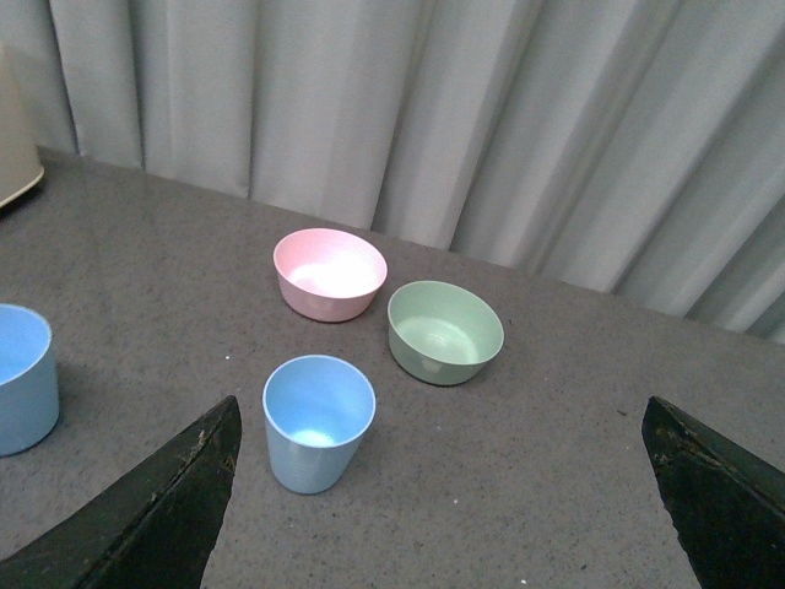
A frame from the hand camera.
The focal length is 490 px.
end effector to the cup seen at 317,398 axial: 8.6 inches
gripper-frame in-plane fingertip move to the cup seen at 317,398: left 2.7 inches and down 7.5 inches
